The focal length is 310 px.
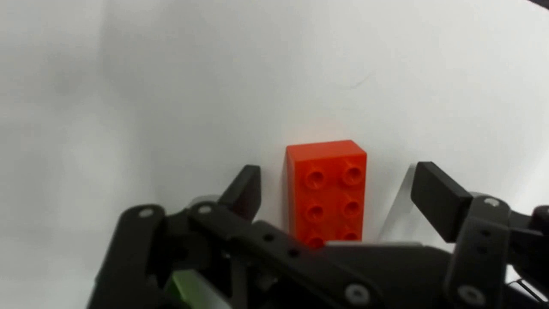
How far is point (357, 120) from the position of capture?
16.1 cm

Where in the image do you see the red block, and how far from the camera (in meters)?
(328, 193), 0.144 meters

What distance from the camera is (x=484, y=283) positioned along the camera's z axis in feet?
0.232

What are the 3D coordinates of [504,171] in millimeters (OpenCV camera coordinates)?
(133, 9, 184)

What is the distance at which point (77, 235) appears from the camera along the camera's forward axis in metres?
0.168

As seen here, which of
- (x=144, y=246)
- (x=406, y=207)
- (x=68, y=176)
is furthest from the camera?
(x=406, y=207)

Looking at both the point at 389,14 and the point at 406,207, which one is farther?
the point at 406,207

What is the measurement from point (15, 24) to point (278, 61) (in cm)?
11.0

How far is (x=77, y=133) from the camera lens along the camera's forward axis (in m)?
0.149

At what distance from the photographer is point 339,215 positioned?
0.149 metres

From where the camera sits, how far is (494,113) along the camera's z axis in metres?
0.170

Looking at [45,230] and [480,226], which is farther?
[45,230]

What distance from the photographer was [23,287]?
0.173m

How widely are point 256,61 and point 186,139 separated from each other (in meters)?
0.050

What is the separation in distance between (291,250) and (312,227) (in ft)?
0.221

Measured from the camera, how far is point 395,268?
86 mm

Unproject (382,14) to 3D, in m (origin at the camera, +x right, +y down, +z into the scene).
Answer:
(0.050, -0.066, 0.148)

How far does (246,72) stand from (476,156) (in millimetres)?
136
